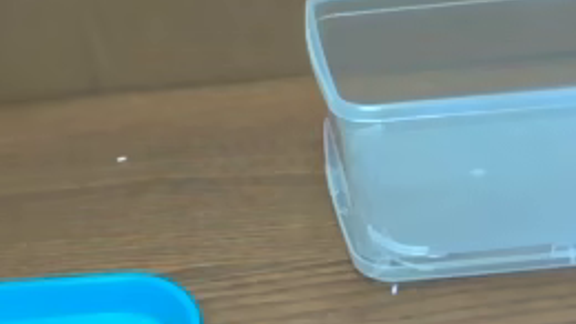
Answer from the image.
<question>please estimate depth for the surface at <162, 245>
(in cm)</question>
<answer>Approximately 43.5 cm.</answer>
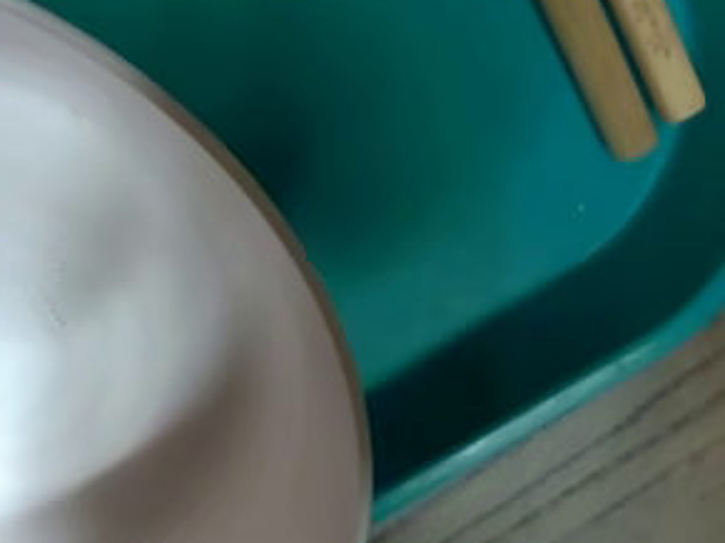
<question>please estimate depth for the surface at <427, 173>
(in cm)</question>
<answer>Approximately 13.2 cm.</answer>
